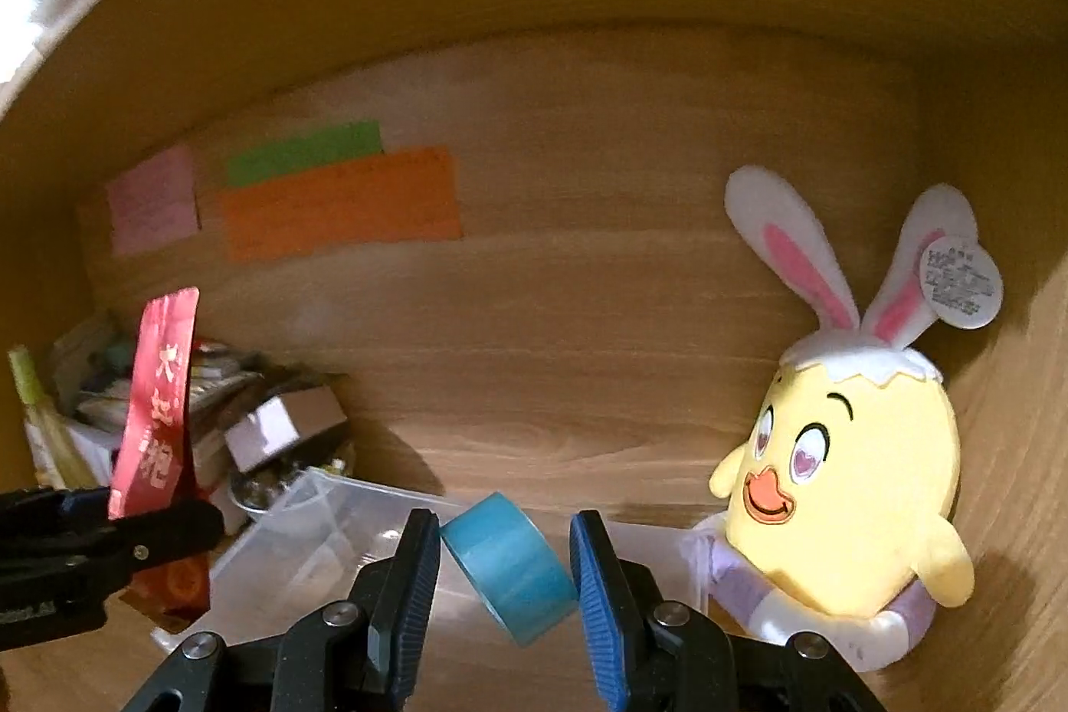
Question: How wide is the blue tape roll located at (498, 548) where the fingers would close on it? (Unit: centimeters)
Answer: approx. 2.0 cm

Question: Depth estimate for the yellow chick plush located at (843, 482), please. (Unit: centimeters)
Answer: approx. 17.1 cm

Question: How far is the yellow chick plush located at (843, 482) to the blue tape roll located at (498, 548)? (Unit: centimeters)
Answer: approx. 16.9 cm

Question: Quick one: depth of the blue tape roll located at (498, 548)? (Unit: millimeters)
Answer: approx. 105 mm

